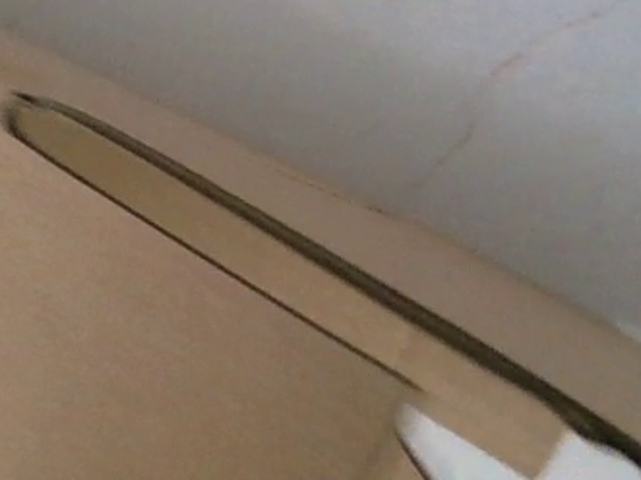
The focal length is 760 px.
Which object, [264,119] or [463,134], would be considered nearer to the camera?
[463,134]

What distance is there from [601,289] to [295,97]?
101 mm

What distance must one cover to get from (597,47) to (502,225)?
4.7 centimetres

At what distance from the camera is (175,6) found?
25.2 cm

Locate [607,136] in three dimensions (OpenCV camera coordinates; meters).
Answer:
(0.067, -0.024, 0.195)

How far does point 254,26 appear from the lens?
0.238 metres

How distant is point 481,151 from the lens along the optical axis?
209mm

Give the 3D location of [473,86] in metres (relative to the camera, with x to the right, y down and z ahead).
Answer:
(0.038, -0.039, 0.209)

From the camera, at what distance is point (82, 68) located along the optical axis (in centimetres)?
27.4

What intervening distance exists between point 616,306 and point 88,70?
0.190 m

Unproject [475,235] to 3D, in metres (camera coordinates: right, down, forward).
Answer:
(0.040, -0.001, 0.211)

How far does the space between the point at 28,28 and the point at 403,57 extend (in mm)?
153

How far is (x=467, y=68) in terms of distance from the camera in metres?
0.209

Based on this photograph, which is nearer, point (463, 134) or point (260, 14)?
point (463, 134)

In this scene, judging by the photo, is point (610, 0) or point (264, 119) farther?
point (264, 119)

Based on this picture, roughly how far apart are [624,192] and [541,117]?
1.07 inches

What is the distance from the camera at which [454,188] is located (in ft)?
0.699

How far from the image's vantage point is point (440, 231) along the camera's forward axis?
0.216 meters

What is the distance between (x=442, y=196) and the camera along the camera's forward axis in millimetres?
215

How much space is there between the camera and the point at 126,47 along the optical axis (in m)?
0.264

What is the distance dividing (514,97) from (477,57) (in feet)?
0.047
